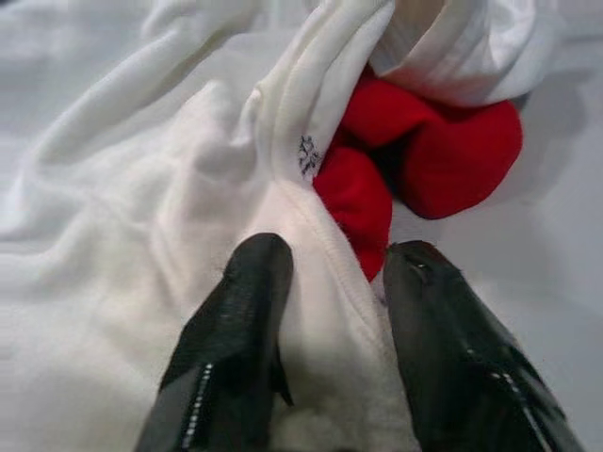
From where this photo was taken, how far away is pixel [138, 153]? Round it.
12 cm.

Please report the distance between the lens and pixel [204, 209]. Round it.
11 cm.

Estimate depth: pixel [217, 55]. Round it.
15 cm.

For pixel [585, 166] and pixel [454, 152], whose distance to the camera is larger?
Pixel [585, 166].

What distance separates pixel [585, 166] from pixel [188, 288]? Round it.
18 cm.

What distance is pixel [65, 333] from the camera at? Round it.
9 cm.

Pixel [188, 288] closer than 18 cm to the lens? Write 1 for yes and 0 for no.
1

